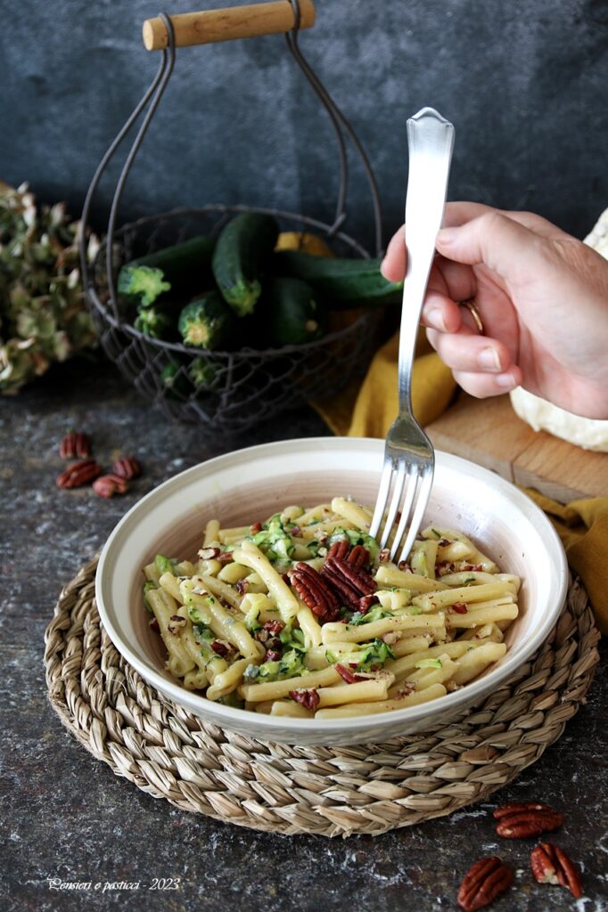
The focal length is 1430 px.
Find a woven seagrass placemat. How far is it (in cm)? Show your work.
Position in the image: (309, 769)
Opposite edges: (63, 720), (552, 743)
Span in pixels = √((552 − 63)² + (743 − 720)²) = 490 px
True span ≈ 20.1 cm
Depth = focal length × true span / span in pixels = 1430 × 20.1 / 490 = 58.7 cm
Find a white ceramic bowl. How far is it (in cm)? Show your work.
Position in the image: (311, 485)
Opposite edges: (100, 562), (567, 569)
Span in pixels = √((567 − 100)² + (569 − 562)²) = 467 px
True span ≈ 21.6 cm
Depth = focal length × true span / span in pixels = 1430 × 21.6 / 467 = 66.1 cm
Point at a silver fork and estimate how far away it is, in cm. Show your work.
Position in the image: (421, 254)
Opposite edges: (399, 560), (431, 108)
Span in pixels = √((431 − 399)² + (560 − 108)²) = 453 px
True span ≈ 20.2 cm
Depth = focal length × true span / span in pixels = 1430 × 20.2 / 453 = 63.8 cm
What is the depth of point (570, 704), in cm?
60.2
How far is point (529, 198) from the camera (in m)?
0.837
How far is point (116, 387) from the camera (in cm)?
90.8
